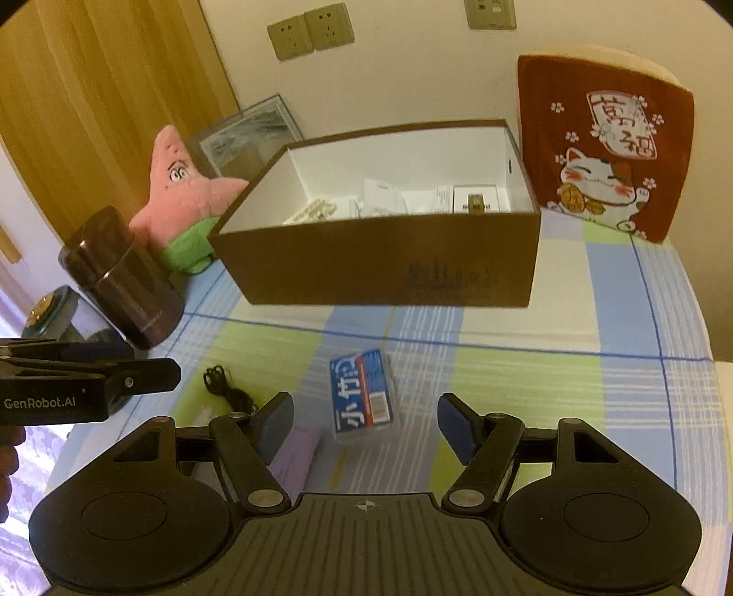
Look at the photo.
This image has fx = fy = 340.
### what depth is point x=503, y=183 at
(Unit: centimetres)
approx. 46.1 cm

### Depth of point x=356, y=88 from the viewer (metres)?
approx. 0.563 m

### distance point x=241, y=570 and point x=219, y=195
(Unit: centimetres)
approx. 53.6 cm

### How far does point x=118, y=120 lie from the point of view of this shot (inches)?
approx. 14.8 in

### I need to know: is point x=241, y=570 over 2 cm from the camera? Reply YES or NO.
YES

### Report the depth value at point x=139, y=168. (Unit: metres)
approx. 0.443 m

